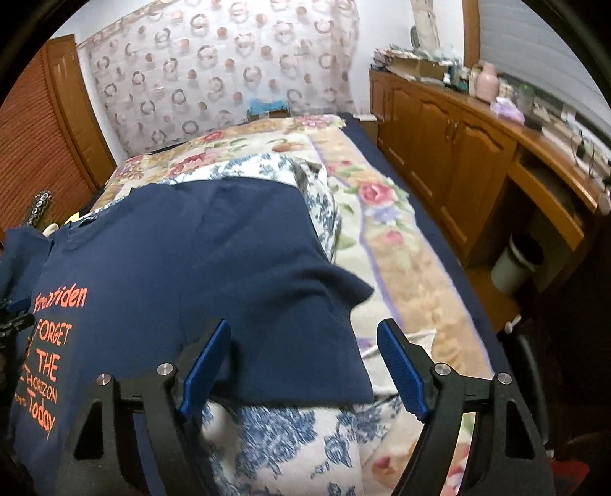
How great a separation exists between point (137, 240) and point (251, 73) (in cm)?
184.6

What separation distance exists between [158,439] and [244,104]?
2026 mm

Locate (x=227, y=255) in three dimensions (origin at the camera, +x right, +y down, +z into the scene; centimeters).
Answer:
(-5.6, -0.5, 17.1)

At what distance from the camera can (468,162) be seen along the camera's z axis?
771mm

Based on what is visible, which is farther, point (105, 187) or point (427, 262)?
point (105, 187)

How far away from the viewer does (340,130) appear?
0.969m

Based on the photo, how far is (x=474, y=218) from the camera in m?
0.828

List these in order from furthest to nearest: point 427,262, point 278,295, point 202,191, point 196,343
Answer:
point 427,262, point 202,191, point 278,295, point 196,343

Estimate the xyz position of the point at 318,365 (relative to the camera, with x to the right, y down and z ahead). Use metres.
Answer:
(0.008, 0.056, 0.120)

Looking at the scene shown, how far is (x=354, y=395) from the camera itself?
11.0 centimetres

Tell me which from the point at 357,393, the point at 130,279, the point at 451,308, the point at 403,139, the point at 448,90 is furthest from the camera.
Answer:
the point at 403,139

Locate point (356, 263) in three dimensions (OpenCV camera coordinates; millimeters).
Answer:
(103, 3, 448)

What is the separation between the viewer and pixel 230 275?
0.159 metres

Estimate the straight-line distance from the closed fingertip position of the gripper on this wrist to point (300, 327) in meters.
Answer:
0.006

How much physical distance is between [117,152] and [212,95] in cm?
110.6

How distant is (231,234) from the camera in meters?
0.184

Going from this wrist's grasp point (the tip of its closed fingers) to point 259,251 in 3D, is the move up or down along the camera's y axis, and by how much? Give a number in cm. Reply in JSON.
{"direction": "up", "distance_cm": 4.4}

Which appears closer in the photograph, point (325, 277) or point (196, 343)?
point (196, 343)

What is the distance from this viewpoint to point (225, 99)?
4.859ft

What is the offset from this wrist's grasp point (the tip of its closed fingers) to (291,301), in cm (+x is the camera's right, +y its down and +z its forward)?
(-0.8, -1.2, 1.4)

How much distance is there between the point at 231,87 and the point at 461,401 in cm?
204.9

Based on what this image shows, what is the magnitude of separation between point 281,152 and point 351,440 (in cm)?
91.9

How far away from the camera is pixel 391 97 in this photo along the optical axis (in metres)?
1.252

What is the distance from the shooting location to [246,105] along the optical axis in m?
1.545

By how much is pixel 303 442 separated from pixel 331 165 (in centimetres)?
75.9

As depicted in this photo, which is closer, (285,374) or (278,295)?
(285,374)

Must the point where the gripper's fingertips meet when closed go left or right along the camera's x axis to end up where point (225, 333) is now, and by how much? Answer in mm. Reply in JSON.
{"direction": "left", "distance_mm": 37}
